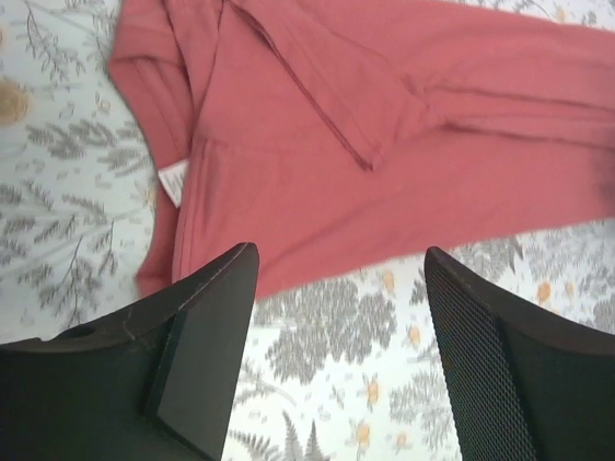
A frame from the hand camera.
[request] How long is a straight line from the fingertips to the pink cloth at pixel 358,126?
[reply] About 0.225 meters.
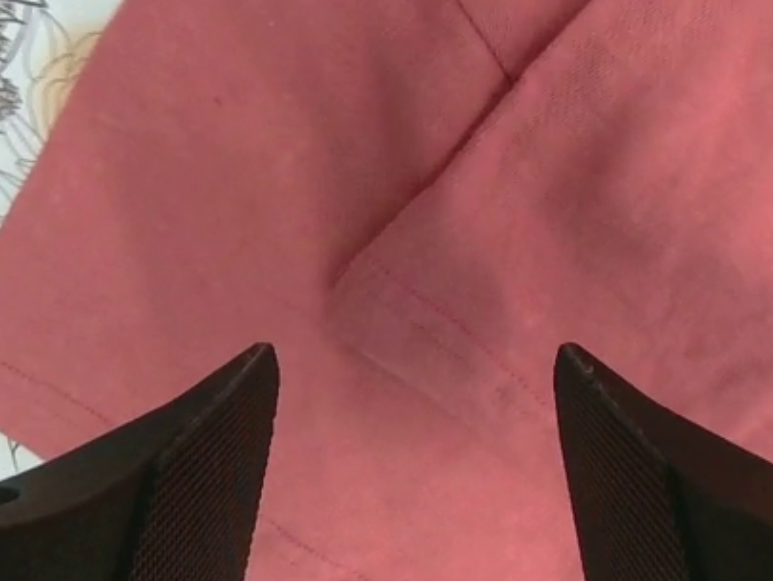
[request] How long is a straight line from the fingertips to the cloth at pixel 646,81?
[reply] About 0.075 meters.
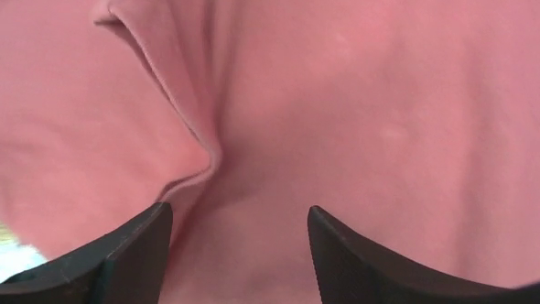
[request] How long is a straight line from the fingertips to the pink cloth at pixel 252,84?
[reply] About 0.059 meters.
